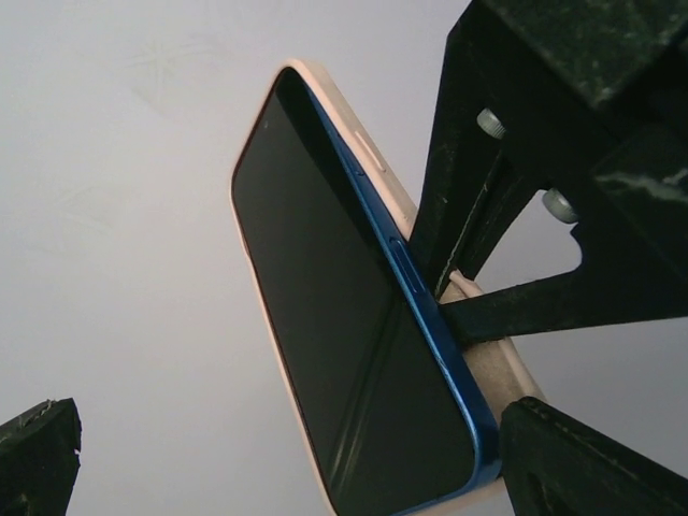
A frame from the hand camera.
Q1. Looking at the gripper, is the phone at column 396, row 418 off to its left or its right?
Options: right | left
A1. right

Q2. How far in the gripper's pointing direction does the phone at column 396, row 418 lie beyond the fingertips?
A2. 20 millimetres

